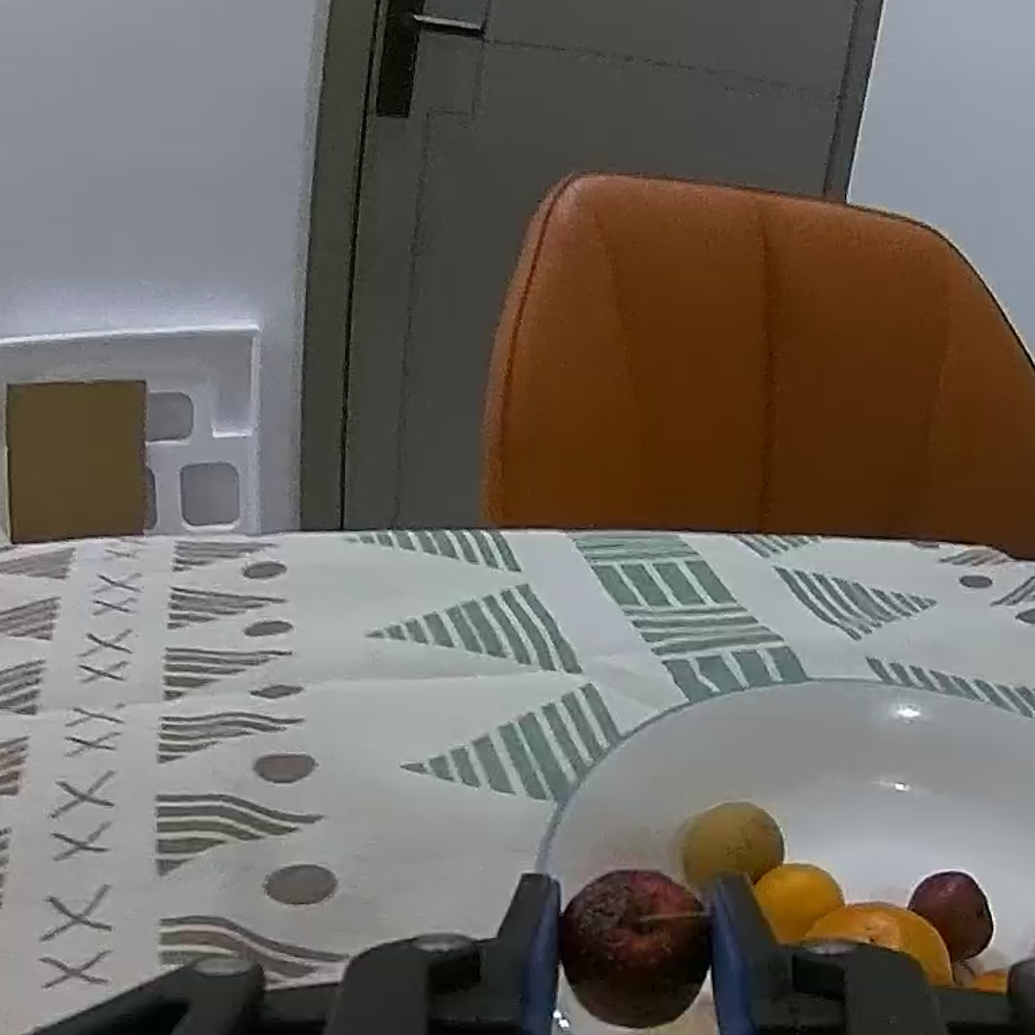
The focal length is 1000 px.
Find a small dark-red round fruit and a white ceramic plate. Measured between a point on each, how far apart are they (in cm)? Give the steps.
Small dark-red round fruit: at (636, 946), depth: about 12.6 cm
White ceramic plate: at (921, 760), depth: about 30.0 cm
Offset in the image plane: about 8.7 cm
Depth offset = 30.0 - 12.6 = 17.4 cm
Straight-line distance = sqrt(offset in the image plane^2 + depth offset^2) = sqrt(8.7^2 + 17.4^2) = 19.5 cm
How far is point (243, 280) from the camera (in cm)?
140.8
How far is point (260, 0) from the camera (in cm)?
118.3
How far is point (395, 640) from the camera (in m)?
0.36
